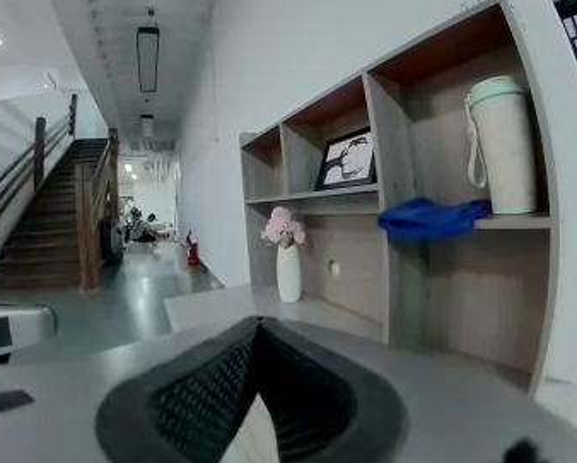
Query: Please tell me the depth of the point at <299, 17> as seen from the camera. [centimeters]
Result: 74.4 cm
Query: Estimate how far from the lens the point at <309, 222> is. [centimeters]
Result: 84.3 cm
Query: Work out how far the point at <87, 284> is from the camera's viewpoint. [centimeters]
Result: 220.5 cm
Query: The point at <400, 2> — depth (centimeters)?
Result: 42.5 cm
Query: For this photo, is the point at <478, 267> or the point at <299, 140> closer to the camera?
Result: the point at <478, 267>
